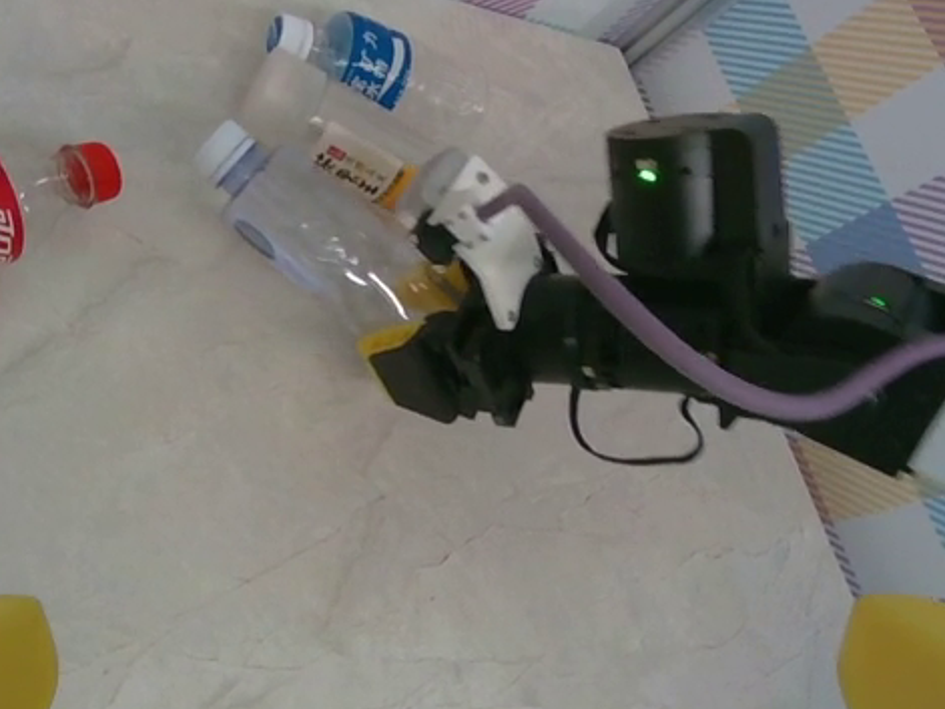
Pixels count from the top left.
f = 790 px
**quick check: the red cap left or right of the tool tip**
left

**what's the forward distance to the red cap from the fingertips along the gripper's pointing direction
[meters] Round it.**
about 0.31 meters

